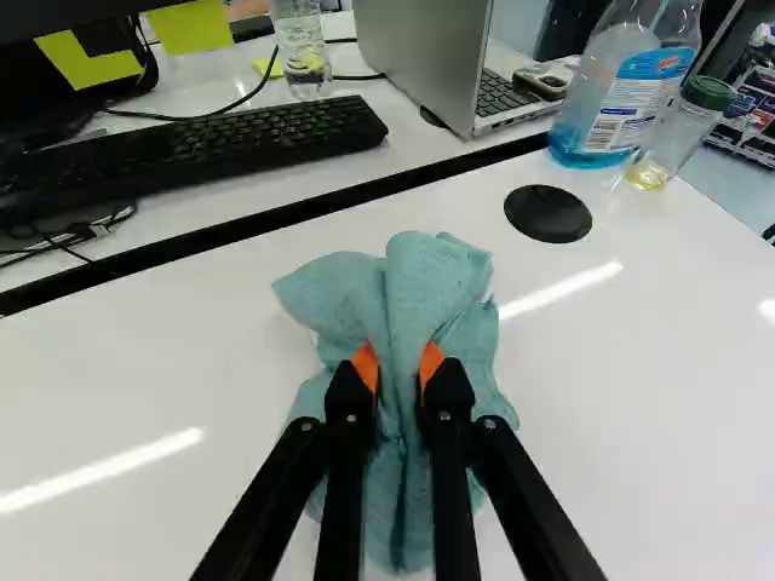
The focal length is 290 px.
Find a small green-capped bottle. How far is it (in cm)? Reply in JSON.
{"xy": [684, 127], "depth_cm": 27.5}
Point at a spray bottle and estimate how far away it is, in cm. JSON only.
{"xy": [619, 96], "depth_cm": 27.9}
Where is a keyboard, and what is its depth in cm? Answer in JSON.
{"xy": [242, 139], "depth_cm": 32.3}
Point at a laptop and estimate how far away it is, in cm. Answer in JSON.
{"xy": [423, 62], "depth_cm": 36.3}
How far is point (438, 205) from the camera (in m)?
0.318
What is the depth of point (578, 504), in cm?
17.5
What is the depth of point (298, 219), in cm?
32.2
